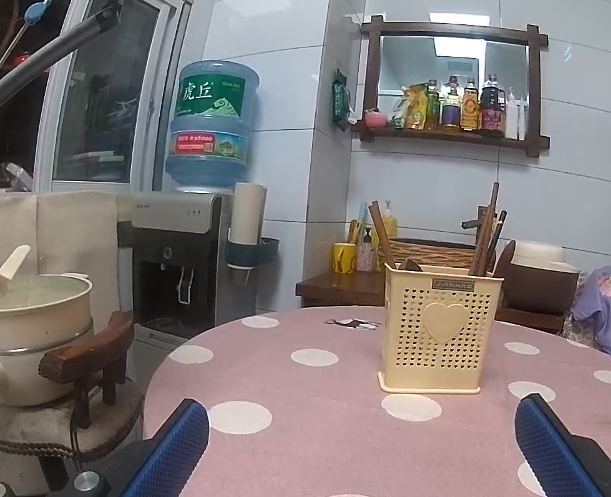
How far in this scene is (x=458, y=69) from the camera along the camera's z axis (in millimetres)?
1356

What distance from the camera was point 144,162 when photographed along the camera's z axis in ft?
3.970

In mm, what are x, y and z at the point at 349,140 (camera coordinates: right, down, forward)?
(166, -437, 1491)

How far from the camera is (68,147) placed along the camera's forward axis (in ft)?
3.080

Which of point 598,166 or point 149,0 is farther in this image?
point 598,166

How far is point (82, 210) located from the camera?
959 millimetres

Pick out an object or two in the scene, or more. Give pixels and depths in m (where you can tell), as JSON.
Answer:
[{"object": "round desk", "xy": [299, 496], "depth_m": 0.251}, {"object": "pot", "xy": [24, 321]}, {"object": "holder", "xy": [442, 331], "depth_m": 0.427}]

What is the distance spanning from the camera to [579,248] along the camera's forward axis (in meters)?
1.207

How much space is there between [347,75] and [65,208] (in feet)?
3.607

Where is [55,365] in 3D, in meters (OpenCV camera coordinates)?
(-0.346, 0.143, 0.420)

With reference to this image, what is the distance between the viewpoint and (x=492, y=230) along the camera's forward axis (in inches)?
19.22

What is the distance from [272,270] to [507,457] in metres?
1.021

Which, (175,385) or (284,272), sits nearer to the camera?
(175,385)

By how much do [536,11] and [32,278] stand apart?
1.921 m

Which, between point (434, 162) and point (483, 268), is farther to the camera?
point (434, 162)

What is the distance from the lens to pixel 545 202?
1255 mm

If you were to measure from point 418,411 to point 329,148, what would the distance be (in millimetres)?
1072

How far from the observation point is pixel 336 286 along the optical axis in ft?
3.744
